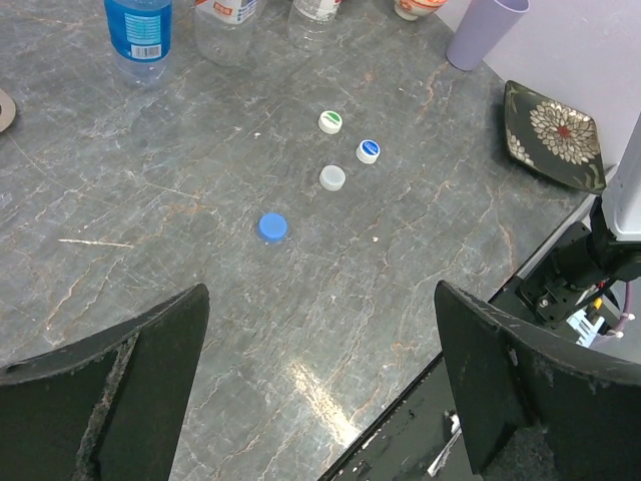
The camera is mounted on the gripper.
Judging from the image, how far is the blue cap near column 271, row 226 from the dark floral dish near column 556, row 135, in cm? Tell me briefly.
About 55.5 cm apart.
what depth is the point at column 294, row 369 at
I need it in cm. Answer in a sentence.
That's 39.5 cm.
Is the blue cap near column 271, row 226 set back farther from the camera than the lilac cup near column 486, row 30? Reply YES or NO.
NO
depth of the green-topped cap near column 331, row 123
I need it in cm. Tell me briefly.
Around 54.1 cm.
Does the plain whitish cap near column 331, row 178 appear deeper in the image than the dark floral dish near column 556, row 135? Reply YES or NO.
NO
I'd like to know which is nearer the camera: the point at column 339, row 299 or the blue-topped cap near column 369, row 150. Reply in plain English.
The point at column 339, row 299, by the look of it.
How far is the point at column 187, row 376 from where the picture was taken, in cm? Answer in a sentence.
Its depth is about 12.6 cm.
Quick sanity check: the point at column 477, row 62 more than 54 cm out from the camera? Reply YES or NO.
YES
